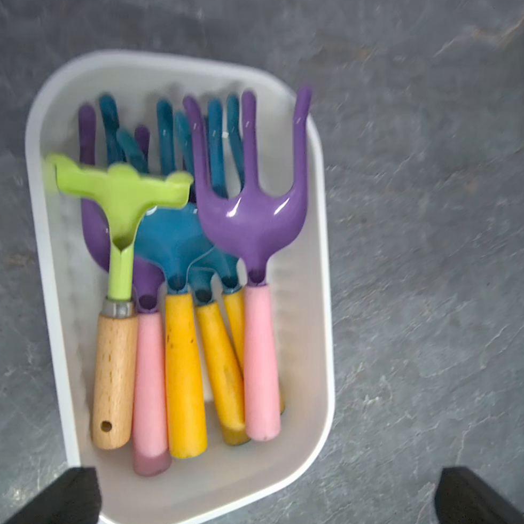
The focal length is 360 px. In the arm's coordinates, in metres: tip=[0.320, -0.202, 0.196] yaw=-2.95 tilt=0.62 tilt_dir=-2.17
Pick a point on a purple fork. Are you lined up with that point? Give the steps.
Purple fork: at (254, 217)
Where the gripper would land if it went straight down: (152, 355)
Error right in the image ≈ 0.058 m
Error up in the image ≈ 0.083 m
Image right, in the arm's axes = (cos(yaw), sin(yaw)) = (cos(-2.95), sin(-2.95)) = (-0.982, -0.190)
Image up, in the arm's axes = (-sin(yaw), cos(yaw)) = (0.190, -0.982)
Move = error right × image right + error up × image up = 0.058 × (-0.982, -0.190) + 0.083 × (0.190, -0.982) = (-0.041, -0.093) m
New position = tip + move = (0.320, -0.202) + (-0.041, -0.093) = (0.279, -0.295) m
Length of the move = √((-0.041)² + (-0.093)²) = 0.102 m
Lined up (within 0.02 m)? 0.102 ≥ 0.02, so no
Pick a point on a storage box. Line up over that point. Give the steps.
Storage box: at (323, 310)
Where the gripper would land if it went straight down: (152, 355)
Error right in the image ≈ 0.104 m
Error up in the image ≈ 0.026 m
Image right, in the arm's axes = (cos(yaw), sin(yaw)) = (cos(-2.95), sin(-2.95)) = (-0.982, -0.190)
Image up, in the arm's axes = (-sin(yaw), cos(yaw)) = (0.190, -0.982)
Move = error right × image right + error up × image up = 0.104 × (-0.982, -0.190) + 0.026 × (0.190, -0.982) = (-0.097, -0.045) m
New position = tip + move = (0.320, -0.202) + (-0.097, -0.045) = (0.223, -0.247) m
Length of the move = √((-0.097)² + (-0.045)²) = 0.107 m
Already lined up (within 0.02 m)? 0.107 ≥ 0.02, so no
